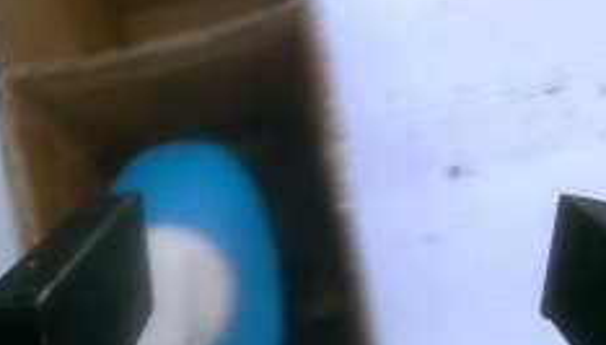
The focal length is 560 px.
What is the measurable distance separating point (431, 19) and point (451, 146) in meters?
0.078

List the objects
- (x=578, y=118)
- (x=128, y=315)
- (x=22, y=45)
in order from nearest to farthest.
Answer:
(x=128, y=315) → (x=22, y=45) → (x=578, y=118)

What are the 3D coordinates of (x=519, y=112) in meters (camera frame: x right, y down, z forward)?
(0.127, -0.035, 0.334)

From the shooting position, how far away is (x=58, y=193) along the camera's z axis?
18.5 cm

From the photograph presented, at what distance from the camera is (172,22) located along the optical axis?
33.9 centimetres

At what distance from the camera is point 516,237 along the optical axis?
1.056 ft

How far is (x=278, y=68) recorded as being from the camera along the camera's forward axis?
204mm

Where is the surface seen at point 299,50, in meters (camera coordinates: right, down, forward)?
(-0.001, -0.040, 0.187)

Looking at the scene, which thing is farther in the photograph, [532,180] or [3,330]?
[532,180]

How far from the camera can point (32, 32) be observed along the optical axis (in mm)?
197

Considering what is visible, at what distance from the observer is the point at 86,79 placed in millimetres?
177

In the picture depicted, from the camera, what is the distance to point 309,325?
1.014 feet

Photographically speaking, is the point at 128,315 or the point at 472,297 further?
the point at 472,297

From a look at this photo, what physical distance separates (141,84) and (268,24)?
0.165 ft

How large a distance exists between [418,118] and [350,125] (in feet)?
0.131

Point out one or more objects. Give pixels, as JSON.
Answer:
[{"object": "blue bottle", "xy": [229, 271]}]

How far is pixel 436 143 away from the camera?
1.087ft

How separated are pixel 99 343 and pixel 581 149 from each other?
0.317 meters
